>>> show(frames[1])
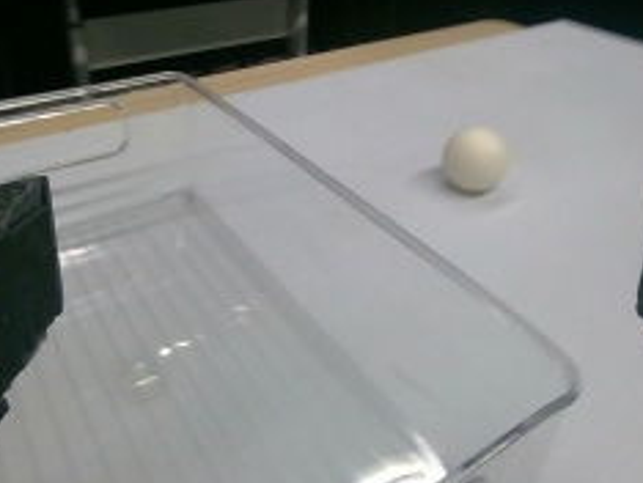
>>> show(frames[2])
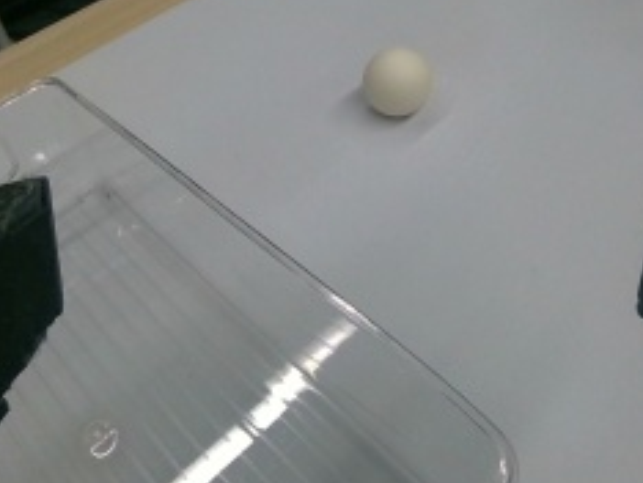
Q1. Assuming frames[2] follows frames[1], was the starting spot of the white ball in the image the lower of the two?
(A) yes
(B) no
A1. A

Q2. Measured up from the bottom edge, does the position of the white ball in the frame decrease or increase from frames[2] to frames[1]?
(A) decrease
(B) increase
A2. A

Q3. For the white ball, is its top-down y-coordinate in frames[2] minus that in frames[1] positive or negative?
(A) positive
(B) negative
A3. B

